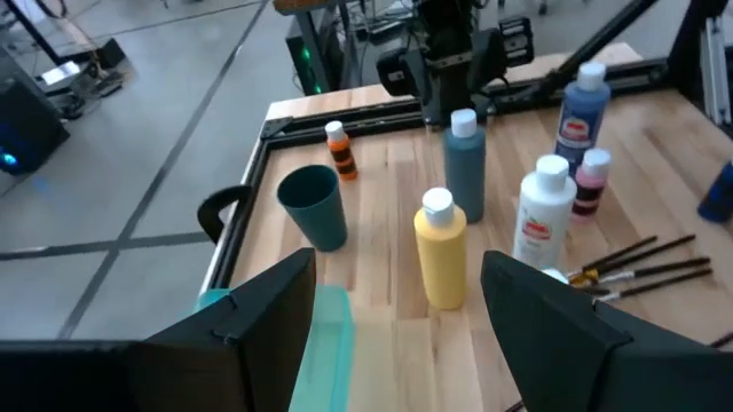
The arm's lateral step to align the jaws with the dark round cup at (309,195) is 9.5 cm to the left.
From the lens, the small red bottle at (591,176) is about 42.8 cm away.
The off-center distance of the tall yellow bottle at (441,216) from the gripper centerline is 5.4 cm to the right.
With respect to the gripper tips, the lateral displacement of the small red bottle at (591,176) is 24.7 cm to the right.
The fingertips would come level with the dark round cup at (309,195) after a forward move of 40.4 cm.
Moving straight along its axis, the tool tip reaches the level of the tall yellow bottle at (441,216) after 21.4 cm.
